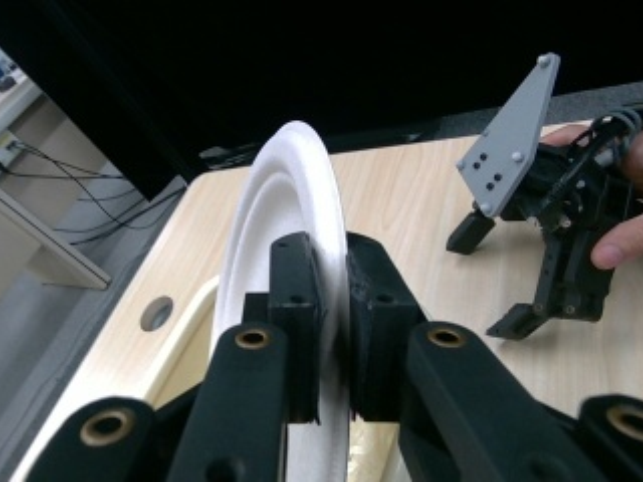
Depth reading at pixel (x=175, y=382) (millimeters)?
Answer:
264
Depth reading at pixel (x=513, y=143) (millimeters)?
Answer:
255
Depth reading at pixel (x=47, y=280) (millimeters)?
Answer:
1952
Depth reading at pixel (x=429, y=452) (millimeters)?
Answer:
72
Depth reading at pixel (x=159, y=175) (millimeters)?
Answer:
1695
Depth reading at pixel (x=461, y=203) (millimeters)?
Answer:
435
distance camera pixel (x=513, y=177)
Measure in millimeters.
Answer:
251
